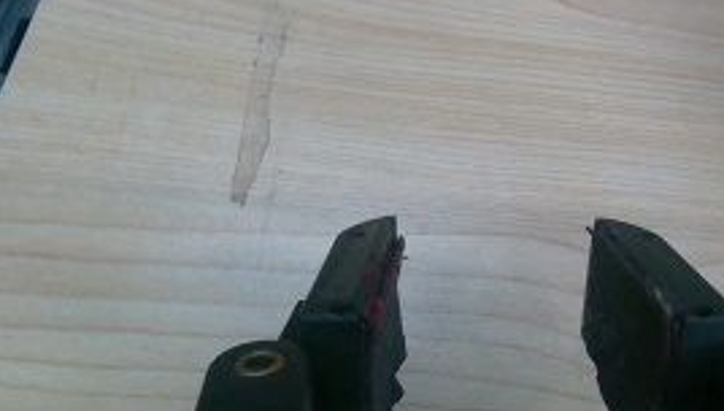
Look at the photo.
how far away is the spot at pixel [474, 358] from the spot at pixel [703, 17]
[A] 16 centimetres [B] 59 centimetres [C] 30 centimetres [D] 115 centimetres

[A]

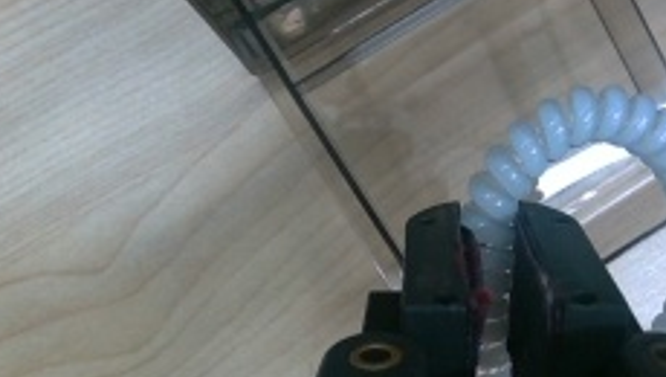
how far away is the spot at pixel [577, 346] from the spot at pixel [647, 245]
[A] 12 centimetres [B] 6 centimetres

[A]

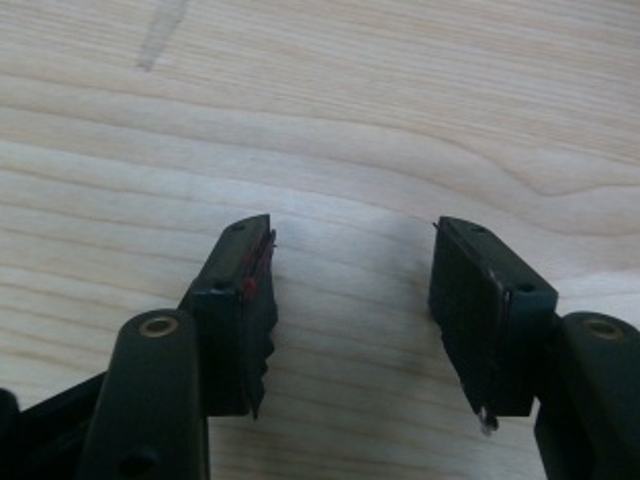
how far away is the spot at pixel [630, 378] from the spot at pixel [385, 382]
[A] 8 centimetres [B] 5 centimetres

[B]

